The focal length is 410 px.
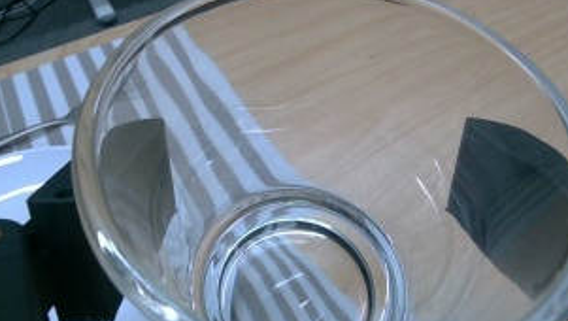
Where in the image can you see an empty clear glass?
(331, 187)

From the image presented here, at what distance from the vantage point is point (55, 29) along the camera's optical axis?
1.57 meters

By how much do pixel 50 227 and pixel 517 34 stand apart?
42.7 cm

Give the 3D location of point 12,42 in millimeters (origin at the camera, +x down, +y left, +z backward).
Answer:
(-443, 1018, -1518)

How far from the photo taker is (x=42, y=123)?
31.1cm

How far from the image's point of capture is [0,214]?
0.863 feet

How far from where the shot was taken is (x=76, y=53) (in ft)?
1.23

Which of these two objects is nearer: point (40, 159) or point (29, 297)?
point (29, 297)

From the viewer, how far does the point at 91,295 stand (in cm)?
8.1

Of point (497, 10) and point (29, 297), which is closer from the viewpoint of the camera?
point (29, 297)

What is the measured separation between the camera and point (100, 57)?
371 mm

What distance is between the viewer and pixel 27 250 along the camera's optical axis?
0.07 m

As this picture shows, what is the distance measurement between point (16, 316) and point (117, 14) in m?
1.81

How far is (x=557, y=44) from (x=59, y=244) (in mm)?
437

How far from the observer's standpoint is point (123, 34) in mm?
395

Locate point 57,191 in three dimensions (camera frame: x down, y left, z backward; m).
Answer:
(0.006, 0.044, -0.078)

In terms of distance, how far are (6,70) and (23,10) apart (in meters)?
1.62
